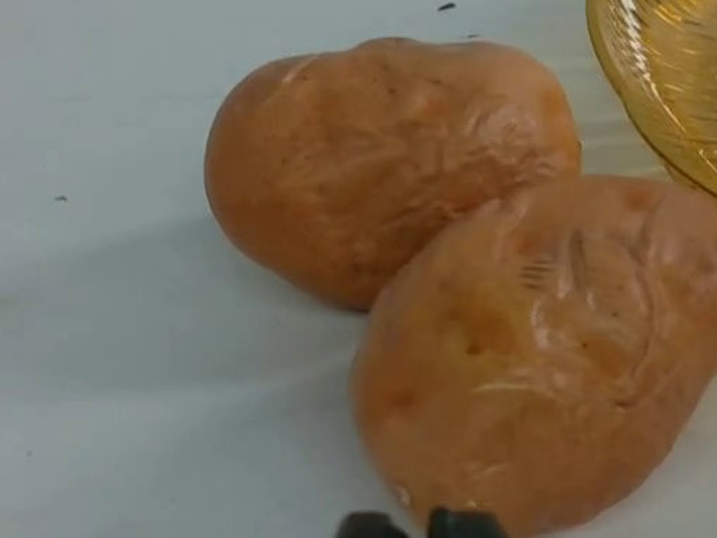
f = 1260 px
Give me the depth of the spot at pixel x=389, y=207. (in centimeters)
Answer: 28.1 cm.
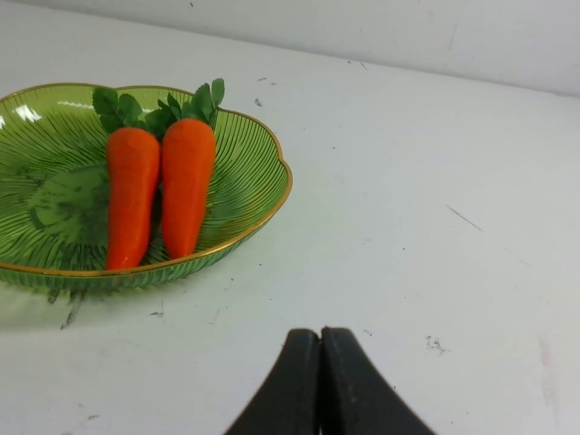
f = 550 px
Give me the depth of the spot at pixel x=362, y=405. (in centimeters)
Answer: 8.2 cm.
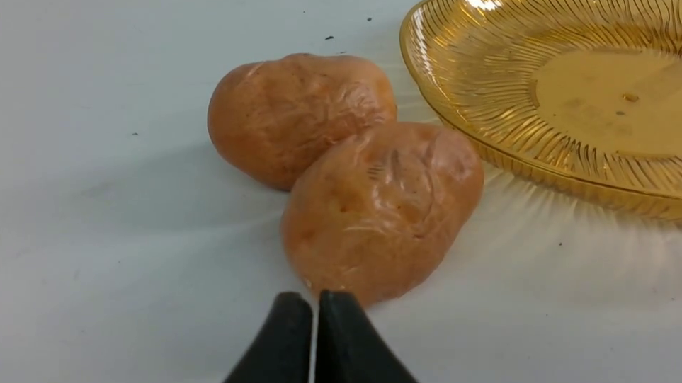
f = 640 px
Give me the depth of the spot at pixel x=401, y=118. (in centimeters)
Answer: 35.2 cm.
